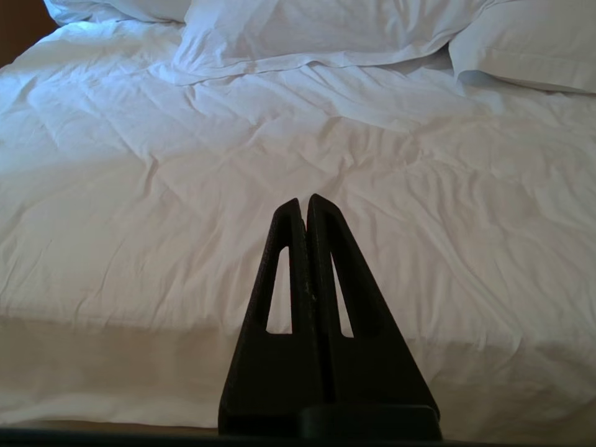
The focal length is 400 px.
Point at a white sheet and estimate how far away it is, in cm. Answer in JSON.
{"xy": [76, 200], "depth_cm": 60.1}
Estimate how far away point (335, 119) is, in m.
0.763
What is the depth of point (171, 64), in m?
0.950
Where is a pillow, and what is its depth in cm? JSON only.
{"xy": [252, 36], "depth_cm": 90.5}
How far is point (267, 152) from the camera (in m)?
0.685
